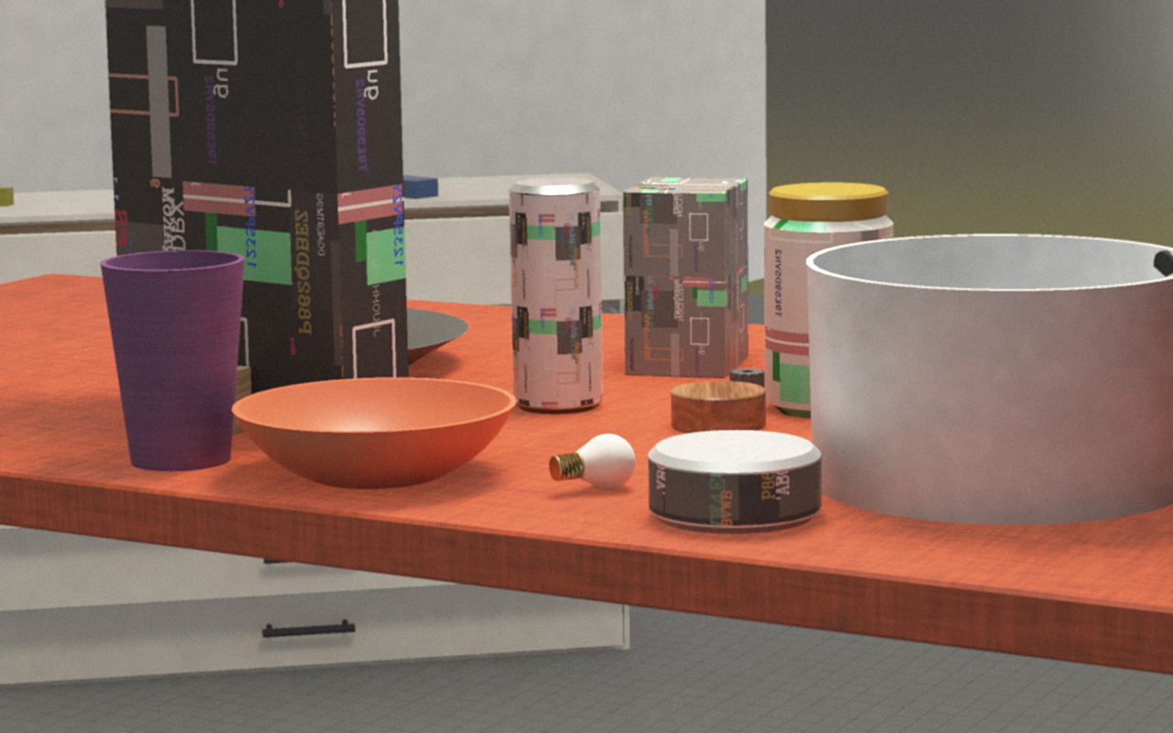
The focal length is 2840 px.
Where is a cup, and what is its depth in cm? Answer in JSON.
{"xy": [176, 354], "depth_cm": 150.5}
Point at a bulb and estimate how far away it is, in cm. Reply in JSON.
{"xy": [597, 463], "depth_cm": 145.0}
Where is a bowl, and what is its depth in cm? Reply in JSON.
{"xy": [375, 411], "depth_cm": 156.4}
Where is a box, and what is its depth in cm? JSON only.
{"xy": [685, 277], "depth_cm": 176.1}
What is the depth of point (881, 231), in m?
1.623
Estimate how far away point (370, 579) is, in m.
3.458
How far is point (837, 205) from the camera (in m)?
1.611
